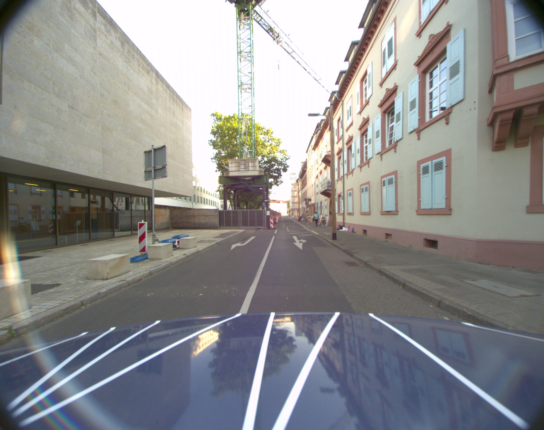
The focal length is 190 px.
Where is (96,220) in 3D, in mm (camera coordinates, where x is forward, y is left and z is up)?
(18644, 17288, -310)

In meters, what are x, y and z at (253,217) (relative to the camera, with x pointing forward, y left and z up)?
(19.62, 2.05, -0.07)

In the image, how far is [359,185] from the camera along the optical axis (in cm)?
1262

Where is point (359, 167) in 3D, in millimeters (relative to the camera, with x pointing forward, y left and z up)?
(12411, -5596, 3254)

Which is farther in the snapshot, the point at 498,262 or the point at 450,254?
the point at 450,254

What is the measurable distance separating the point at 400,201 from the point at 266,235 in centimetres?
897

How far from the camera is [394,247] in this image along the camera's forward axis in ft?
27.5

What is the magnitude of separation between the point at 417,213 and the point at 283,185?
147ft

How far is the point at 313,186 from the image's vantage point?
31.5 m

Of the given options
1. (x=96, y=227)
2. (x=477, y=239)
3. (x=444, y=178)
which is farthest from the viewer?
(x=96, y=227)

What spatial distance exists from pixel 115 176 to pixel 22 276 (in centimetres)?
519

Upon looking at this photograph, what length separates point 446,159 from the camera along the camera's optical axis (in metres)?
5.85

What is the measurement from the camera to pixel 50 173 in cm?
627

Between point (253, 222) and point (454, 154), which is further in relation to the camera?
point (253, 222)

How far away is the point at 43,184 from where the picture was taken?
26.0 feet

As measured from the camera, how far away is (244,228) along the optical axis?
20.3 metres

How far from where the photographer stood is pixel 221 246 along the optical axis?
33.4ft

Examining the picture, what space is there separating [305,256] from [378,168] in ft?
20.9

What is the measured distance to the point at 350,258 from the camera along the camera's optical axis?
6917 millimetres

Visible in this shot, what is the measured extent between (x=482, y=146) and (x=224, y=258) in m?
8.36

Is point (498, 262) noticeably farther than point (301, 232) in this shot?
No

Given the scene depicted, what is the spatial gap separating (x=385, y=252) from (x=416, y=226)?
150 centimetres

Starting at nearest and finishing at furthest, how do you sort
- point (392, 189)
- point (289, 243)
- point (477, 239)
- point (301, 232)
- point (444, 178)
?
point (477, 239), point (444, 178), point (392, 189), point (289, 243), point (301, 232)
